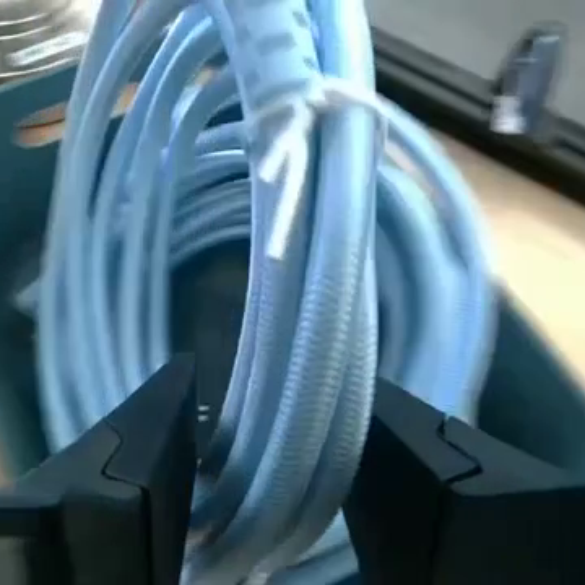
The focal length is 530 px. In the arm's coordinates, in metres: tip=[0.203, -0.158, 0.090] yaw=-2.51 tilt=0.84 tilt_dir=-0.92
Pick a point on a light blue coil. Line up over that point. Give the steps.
Light blue coil: at (288, 325)
Where the gripper would land: (270, 379)
Offset right in the image ≈ 0.001 m
Offset up in the image ≈ -0.004 m
Image right, in the arm's axes = (cos(yaw), sin(yaw)) = (cos(-2.51), sin(-2.51)) = (-0.807, -0.590)
Image up, in the arm's axes = (-sin(yaw), cos(yaw)) = (0.590, -0.807)
Move = offset right × image right + offset up × image up = 0.001 × (-0.807, -0.590) + (-0.004) × (0.590, -0.807) = (-0.003, 0.003) m
Target = tip + move = (0.203, -0.158) + (-0.003, 0.003) = (0.200, -0.155) m
Length of the move = √((-0.003)² + 0.003²) = 0.004 m
Already lined up (within 0.02 m)? 0.004 < 0.02, so yes
